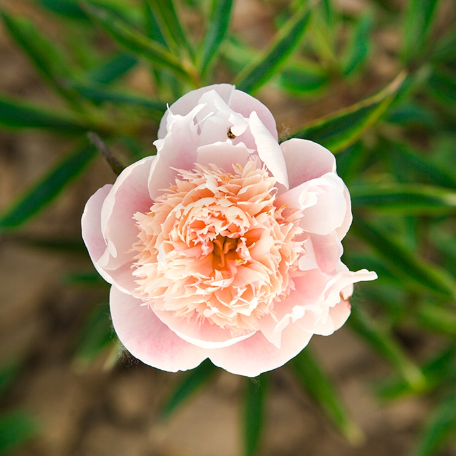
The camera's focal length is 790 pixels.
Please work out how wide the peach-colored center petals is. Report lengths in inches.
Around 2.8 inches across.
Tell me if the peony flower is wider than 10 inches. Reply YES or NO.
NO
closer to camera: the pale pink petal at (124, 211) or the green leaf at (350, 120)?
The closer one is the pale pink petal.
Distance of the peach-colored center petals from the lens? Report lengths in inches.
Looks like 14.0 inches.
